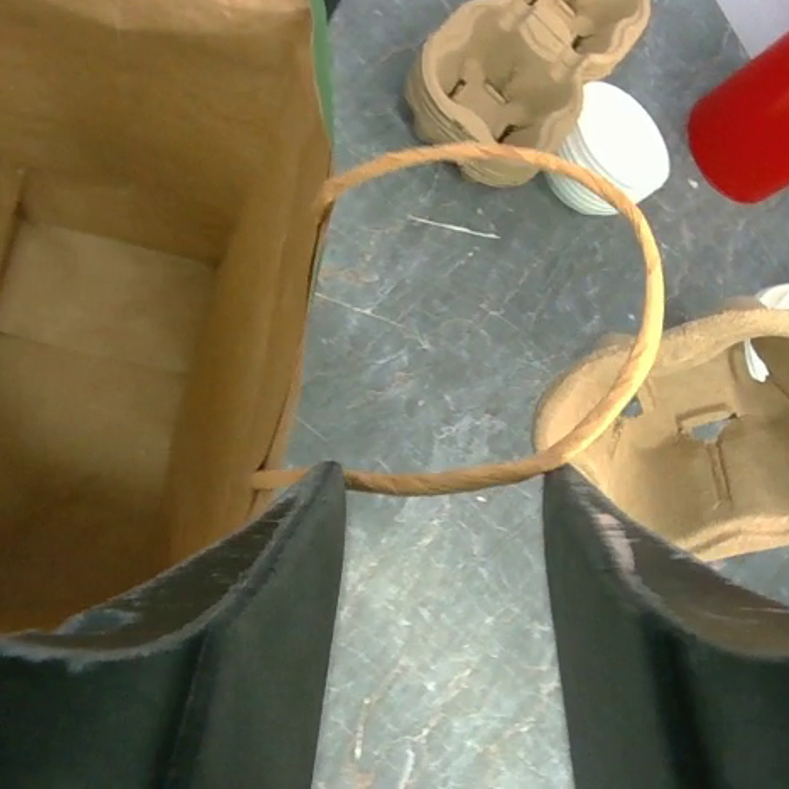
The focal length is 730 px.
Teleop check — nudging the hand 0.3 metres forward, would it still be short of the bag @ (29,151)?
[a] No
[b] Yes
[a] No
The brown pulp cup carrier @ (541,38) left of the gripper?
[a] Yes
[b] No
[b] No
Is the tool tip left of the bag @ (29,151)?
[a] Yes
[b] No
[b] No
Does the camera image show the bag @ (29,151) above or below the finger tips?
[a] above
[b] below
[a] above
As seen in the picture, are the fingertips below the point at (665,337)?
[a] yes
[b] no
[a] yes
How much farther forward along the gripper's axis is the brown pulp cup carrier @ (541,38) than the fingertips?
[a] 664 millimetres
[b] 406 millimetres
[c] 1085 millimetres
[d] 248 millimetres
[b] 406 millimetres
